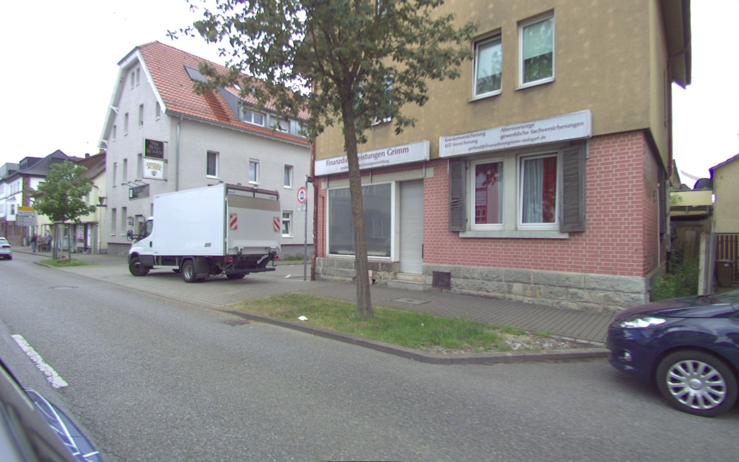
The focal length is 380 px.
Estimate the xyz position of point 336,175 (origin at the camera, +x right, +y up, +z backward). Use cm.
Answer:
(-87, 170, -1244)

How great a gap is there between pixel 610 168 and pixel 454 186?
326 cm

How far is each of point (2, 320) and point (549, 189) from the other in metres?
11.1

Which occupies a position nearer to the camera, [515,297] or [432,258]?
[515,297]

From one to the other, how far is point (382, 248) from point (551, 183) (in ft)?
15.7

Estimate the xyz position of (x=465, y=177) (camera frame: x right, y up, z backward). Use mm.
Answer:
(2472, 1234, -9317)

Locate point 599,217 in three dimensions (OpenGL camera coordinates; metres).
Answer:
(4.62, 0.24, -7.52)

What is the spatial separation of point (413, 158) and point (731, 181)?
59.8 feet

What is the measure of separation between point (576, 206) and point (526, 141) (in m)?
1.68

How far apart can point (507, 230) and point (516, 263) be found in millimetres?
739

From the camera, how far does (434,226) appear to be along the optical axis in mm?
9978

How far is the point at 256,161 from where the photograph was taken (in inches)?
984

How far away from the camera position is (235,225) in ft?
38.2

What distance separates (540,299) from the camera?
26.8 feet

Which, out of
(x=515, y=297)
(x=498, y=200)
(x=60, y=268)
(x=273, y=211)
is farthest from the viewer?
(x=60, y=268)

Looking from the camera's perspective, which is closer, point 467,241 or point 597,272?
point 597,272

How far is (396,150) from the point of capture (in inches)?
411

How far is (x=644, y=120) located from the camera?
7.00 m

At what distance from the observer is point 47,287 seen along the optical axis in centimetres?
1181

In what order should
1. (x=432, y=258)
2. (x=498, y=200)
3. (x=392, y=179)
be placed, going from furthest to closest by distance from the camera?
(x=392, y=179) → (x=432, y=258) → (x=498, y=200)

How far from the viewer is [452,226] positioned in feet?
31.2

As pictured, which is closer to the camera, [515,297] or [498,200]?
[515,297]

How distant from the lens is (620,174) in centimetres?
730
